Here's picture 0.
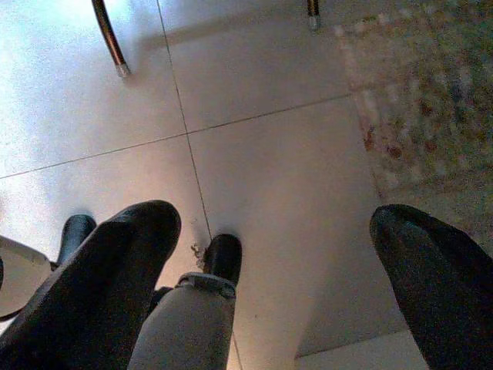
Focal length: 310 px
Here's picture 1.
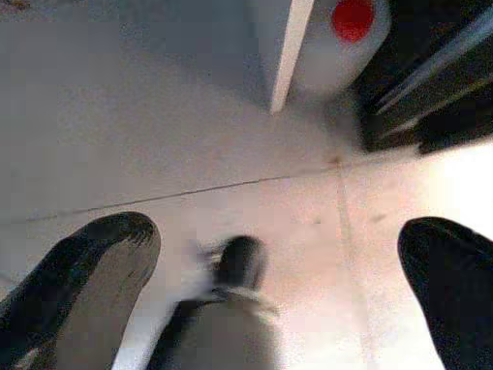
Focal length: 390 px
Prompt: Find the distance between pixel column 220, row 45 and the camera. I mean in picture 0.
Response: It's 63.4 cm away.

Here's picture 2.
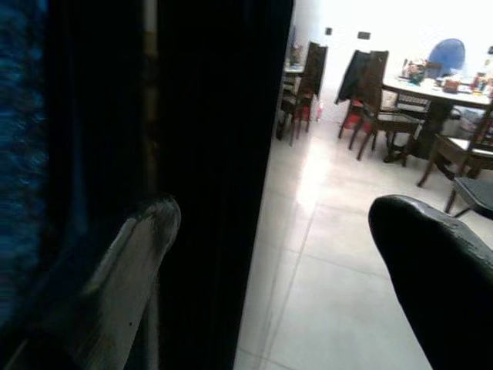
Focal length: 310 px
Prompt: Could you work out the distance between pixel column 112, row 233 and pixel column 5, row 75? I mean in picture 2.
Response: It's about 10.3 cm.

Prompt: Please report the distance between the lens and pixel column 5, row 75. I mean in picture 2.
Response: Roughly 12.4 cm from the viewpoint.

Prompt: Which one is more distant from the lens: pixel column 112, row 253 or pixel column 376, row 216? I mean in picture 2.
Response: Looks like pixel column 376, row 216.

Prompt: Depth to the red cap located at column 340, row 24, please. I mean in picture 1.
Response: The depth is 44.3 cm.

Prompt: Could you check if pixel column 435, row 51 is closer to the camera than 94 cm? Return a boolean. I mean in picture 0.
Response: true

